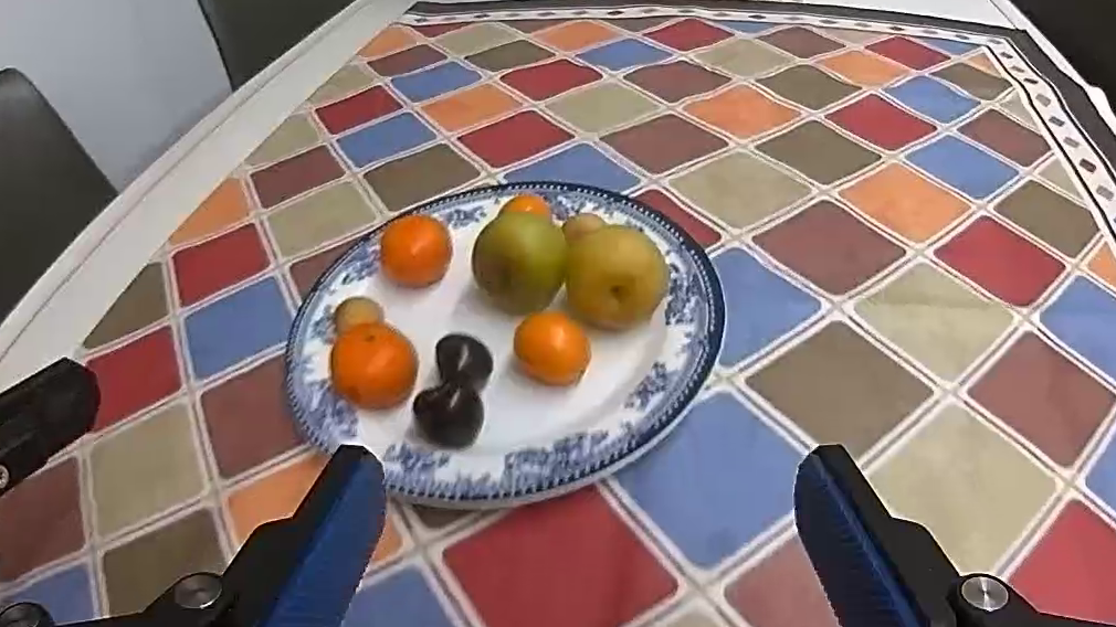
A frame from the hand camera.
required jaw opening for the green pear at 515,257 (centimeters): 4.8
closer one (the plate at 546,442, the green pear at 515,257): plate
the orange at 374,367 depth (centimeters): 28.7
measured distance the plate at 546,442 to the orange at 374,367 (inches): 3.3
